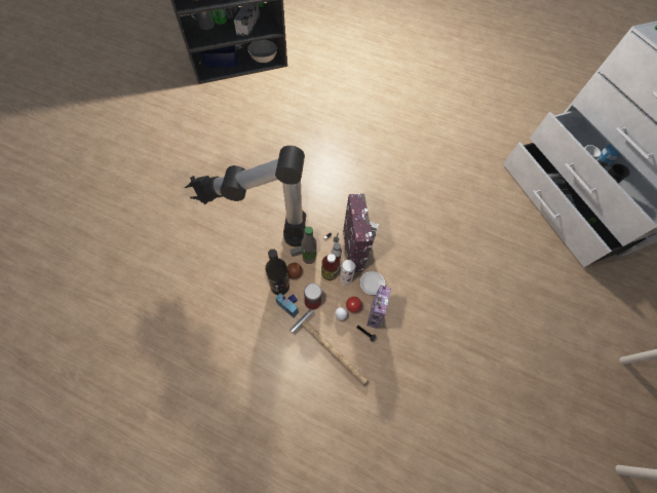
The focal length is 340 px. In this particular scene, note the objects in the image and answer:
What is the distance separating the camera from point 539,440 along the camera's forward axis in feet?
3.821

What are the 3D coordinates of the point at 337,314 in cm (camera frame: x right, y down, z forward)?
(3.3, 25.8, 129.8)

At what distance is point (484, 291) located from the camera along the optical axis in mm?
1411

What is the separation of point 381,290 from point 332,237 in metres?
0.395

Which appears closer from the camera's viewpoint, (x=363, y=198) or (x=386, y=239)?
(x=363, y=198)

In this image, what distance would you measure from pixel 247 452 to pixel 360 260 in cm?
75.6

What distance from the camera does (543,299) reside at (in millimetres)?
1405

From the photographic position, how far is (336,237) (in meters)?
1.496

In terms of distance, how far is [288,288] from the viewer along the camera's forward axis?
1369 mm

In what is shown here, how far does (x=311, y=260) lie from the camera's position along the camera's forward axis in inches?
55.33

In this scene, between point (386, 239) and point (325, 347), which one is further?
point (386, 239)

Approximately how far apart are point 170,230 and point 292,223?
0.556 meters

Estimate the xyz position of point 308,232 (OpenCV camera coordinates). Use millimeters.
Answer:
(-72, -50, 1239)

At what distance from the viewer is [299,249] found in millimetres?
1429

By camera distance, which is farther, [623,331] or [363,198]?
[623,331]

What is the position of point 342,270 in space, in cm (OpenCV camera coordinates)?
(5.2, 9.1, 130.1)

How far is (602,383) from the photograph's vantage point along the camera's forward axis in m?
1.259

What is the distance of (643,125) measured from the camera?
49.52 inches

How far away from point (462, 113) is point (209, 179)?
4.737ft

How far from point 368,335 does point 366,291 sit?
178 millimetres

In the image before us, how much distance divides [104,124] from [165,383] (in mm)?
1358
